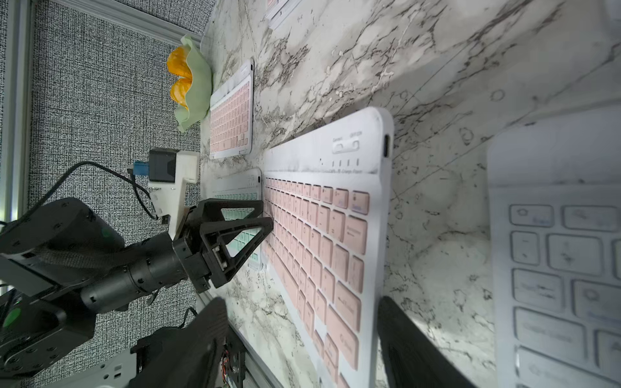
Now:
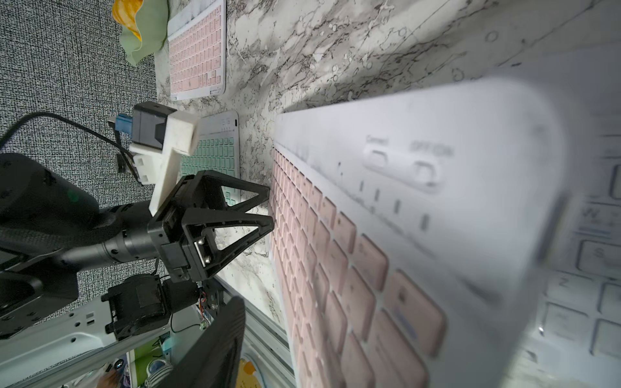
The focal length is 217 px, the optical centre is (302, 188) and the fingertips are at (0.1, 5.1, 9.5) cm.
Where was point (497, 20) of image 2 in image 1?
[501, 79]
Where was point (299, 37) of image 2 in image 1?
[311, 103]
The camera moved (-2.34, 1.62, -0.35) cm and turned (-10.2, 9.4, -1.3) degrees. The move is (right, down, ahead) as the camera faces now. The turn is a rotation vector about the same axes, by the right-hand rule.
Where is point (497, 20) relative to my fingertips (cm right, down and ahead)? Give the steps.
Same point in image 1: (501, 79)
Lens distortion: small
Without the rotation = (501, 79) rotated by (10.2, -9.4, 1.3) degrees = (462, 48)
Parallax in x = 462 - 497 = -35 px
Pixels from centre = 462 - 302 = 160 px
Depth = (focal length × move right - pixels from centre × move ahead) / parallax = (217 × (-2.34) - 160 × (-0.35)) / (-35) = (-507.78 - (-56)) / (-35) = -451.78 / (-35) = 12.9 cm
Right of the camera ≈ 11.7 cm
Down from the camera ≈ -9.3 cm
From the fingertips = (right, down, depth) - fingertips = (11.7, -9.3, 12.9) - (0.1, 5.1, 9.5) = (11.6, -14.4, 3.4) cm
Between the fingers? no
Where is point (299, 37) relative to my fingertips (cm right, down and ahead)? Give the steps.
Same point in image 1: (311, 103)
Lens distortion: small
Without the rotation = (311, 103) rotated by (10.2, -9.4, 1.3) degrees = (277, 54)
Parallax in x = 277 - 299 = -22 px
Pixels from centre = 277 - 302 = -25 px
Depth = (focal length × move right - pixels from centre × move ahead) / parallax = (217 × (-2.34) - (-25) × (-0.35)) / (-22) = (-507.78 - 8.75) / (-22) = -516.53 / (-22) = 23.5 cm
Right of the camera ≈ -0.3 cm
Down from the camera ≈ -15.2 cm
From the fingertips = (right, down, depth) - fingertips = (-0.3, -15.2, 23.5) - (0.1, 5.1, 9.5) = (-0.4, -20.3, 14.0) cm
Between the fingers? no
